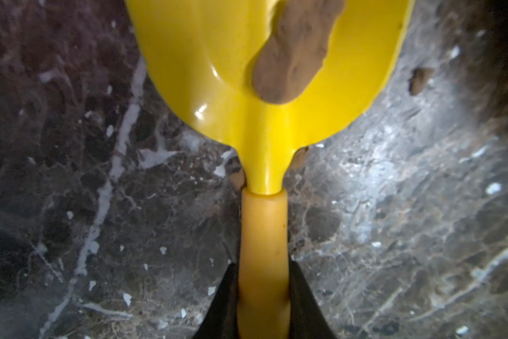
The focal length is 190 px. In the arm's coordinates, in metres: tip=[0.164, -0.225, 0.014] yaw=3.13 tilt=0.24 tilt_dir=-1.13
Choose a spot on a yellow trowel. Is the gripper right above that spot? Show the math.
Yellow trowel: at (220, 67)
Where the gripper would land: (259, 270)
Offset right in the picture ≈ -0.012 m
Offset up in the picture ≈ 0.085 m
Picture right, in the arm's axes = (cos(yaw), sin(yaw)) = (cos(3.13), sin(3.13)) = (-1.000, 0.012)
Picture up, in the arm's axes = (-sin(yaw), cos(yaw)) = (-0.012, -1.000)
Move = offset right × picture right + offset up × picture up = -0.012 × (-1.000, 0.012) + 0.085 × (-0.012, -1.000) = (0.011, -0.085) m
New position = tip + move = (0.164, -0.225) + (0.011, -0.085) = (0.175, -0.310) m
Distance to move = √(0.011² + (-0.085)²) = 0.086 m
Lined up (within 0.02 m)? 0.086 ≥ 0.02, so no
